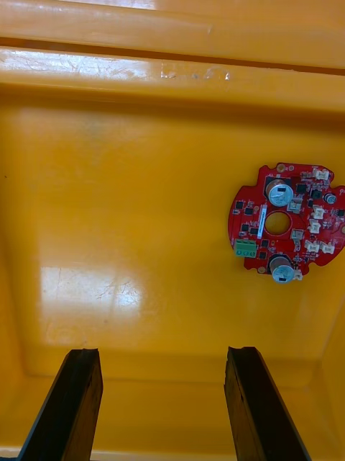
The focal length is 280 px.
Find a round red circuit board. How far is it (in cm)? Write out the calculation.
Position in the image: (316, 217)
Edge pixels: (286, 163), (286, 258)
Size in pixels = 258 - 163 = 95 px
Physical size ≈ 7.5 cm
Distance from the camera = focal length × physical size / size in pixels = 280 × 7.5 / 95 = 22.1 cm
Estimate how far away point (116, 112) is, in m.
0.192
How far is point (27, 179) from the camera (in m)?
0.211
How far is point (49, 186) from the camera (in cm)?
21.3
